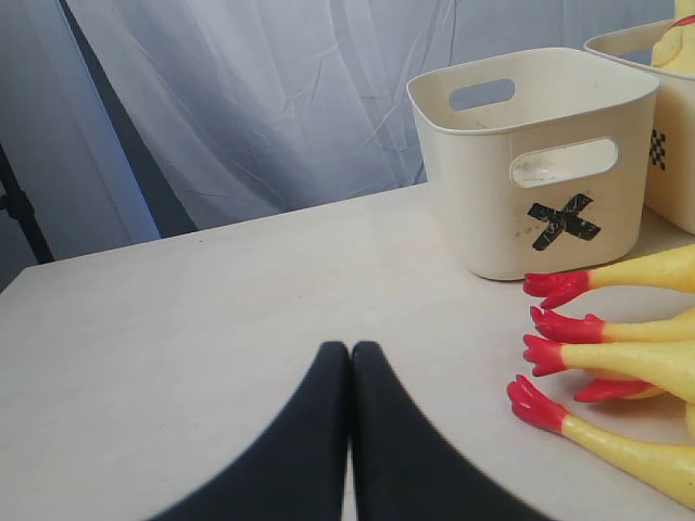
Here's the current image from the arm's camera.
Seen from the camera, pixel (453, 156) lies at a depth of 0.425 m.
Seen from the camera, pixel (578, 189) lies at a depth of 0.421 m.
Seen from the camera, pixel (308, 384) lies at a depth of 0.094 m.
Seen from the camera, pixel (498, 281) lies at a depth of 0.477 m.
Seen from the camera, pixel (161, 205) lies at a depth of 1.004 m.
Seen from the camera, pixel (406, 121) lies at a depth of 0.806 m.
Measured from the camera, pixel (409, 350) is 0.421 m away.
